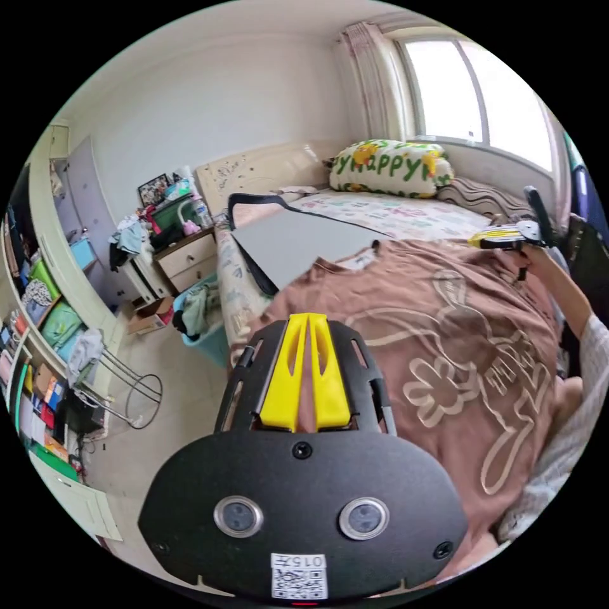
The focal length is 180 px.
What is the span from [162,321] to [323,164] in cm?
238.6

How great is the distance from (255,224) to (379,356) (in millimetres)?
1132

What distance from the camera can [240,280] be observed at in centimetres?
58.6

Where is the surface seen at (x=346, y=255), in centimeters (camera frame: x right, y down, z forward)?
(12.3, -17.0, 52.8)

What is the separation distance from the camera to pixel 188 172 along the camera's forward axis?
1204 mm

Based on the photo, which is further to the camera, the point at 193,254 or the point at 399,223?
the point at 193,254

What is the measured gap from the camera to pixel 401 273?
1.327 ft

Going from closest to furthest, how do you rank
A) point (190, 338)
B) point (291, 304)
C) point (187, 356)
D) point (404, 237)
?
point (291, 304), point (404, 237), point (190, 338), point (187, 356)

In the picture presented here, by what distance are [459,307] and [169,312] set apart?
71.71 inches

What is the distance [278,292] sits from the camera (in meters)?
0.466

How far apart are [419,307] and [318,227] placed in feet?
2.058

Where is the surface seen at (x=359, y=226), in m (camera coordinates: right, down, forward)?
(0.234, -0.371, 0.715)

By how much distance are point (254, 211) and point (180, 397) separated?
1.368 m

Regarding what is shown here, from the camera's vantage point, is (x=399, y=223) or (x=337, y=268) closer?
(x=337, y=268)

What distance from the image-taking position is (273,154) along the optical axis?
149.5 cm

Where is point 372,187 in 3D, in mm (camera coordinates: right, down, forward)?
(585, -1080, 1284)

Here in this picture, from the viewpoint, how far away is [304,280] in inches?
17.48

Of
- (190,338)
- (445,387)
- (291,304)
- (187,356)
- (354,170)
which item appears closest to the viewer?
(445,387)

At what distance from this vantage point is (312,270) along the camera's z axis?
0.450 meters

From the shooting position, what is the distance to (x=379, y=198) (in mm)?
1115

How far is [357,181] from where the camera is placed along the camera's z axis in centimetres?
133.0

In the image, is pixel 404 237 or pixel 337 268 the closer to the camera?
pixel 337 268

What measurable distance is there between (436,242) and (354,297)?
45.3 cm
